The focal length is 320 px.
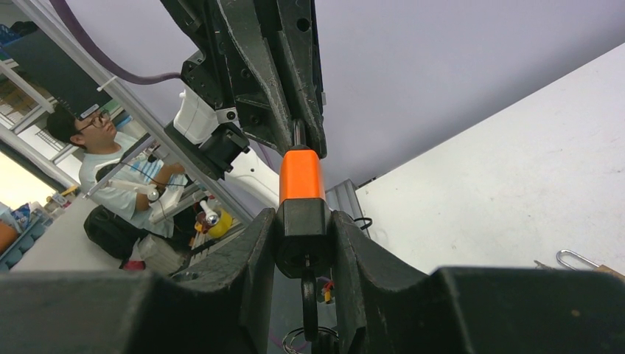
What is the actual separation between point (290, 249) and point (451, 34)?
72.5 cm

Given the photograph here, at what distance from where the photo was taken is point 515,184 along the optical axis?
1.903ft

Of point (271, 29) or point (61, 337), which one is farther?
point (271, 29)

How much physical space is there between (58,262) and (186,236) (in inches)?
46.02

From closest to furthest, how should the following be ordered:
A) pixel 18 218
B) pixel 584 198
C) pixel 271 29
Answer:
pixel 271 29, pixel 584 198, pixel 18 218

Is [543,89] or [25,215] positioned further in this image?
[25,215]

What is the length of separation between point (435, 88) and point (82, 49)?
29.56 inches

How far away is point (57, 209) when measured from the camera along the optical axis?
2.342 m

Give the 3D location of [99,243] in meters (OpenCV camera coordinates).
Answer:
(-1.513, 0.477, 2.279)

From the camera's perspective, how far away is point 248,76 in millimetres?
197

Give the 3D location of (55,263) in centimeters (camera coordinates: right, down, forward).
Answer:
(-167.0, 57.0, 207.3)

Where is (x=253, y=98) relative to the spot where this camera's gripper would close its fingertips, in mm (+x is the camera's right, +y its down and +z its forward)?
(-32, -67, 50)

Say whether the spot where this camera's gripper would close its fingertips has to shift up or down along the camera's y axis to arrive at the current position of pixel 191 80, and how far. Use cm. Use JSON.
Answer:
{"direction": "up", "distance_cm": 11.8}

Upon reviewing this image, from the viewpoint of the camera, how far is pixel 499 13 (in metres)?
0.668

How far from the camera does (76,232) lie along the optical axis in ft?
7.423

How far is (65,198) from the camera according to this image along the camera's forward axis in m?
2.430

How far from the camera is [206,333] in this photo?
0.051 meters

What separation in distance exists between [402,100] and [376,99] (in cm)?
6.5

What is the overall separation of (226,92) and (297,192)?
0.407 ft

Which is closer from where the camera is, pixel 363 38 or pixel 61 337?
pixel 61 337

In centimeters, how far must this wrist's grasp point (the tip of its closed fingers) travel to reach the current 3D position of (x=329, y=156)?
68.0

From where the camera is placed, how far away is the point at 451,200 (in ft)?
2.095

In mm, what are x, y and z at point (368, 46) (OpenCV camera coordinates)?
(124, -277, 681)

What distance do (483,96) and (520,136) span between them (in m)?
0.159

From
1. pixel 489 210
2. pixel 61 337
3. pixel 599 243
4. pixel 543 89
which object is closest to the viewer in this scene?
pixel 61 337

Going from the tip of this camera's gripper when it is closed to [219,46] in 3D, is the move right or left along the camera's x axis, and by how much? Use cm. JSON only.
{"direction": "left", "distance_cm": 5.3}

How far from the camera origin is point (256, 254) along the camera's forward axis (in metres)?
0.092
